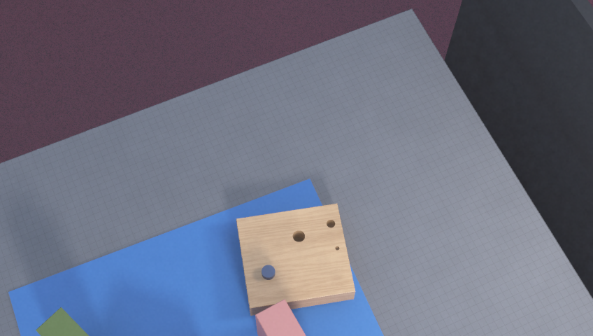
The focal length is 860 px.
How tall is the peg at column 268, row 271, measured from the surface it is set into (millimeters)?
9
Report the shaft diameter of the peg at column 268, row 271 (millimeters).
18
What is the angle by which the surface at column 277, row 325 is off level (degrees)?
0
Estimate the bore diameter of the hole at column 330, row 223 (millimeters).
12
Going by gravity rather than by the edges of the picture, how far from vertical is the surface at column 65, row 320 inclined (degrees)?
90
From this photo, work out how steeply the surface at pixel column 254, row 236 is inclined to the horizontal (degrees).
0
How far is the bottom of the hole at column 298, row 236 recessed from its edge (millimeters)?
24
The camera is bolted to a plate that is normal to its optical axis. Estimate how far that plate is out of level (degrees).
26
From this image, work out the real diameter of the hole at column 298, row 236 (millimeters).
17
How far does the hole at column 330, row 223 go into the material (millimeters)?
14
